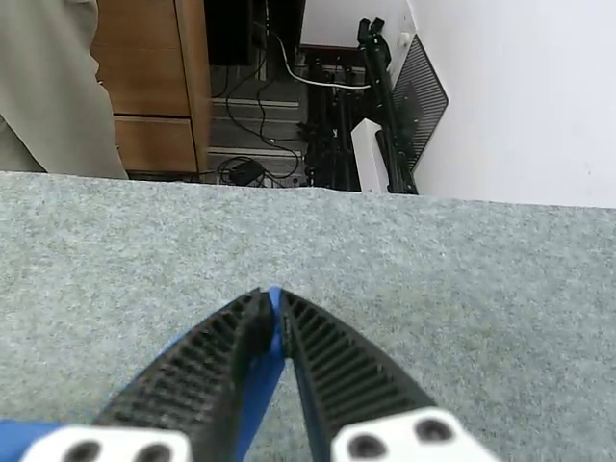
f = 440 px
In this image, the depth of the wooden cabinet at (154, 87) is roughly eighty-six centimetres.
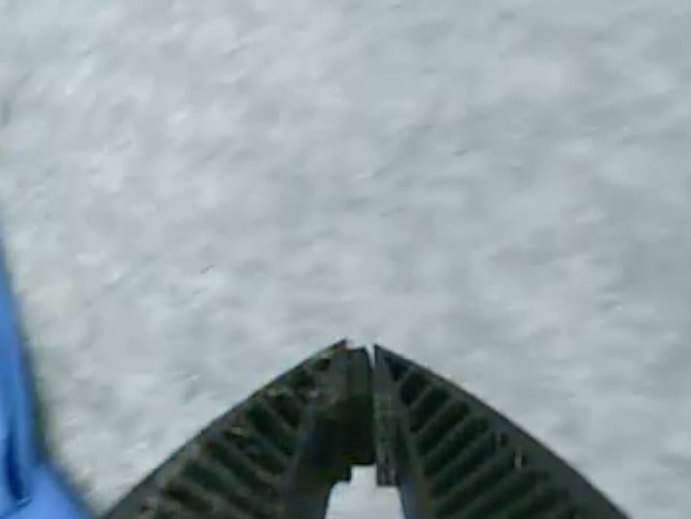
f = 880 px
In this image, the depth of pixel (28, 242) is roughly twenty-six centimetres.
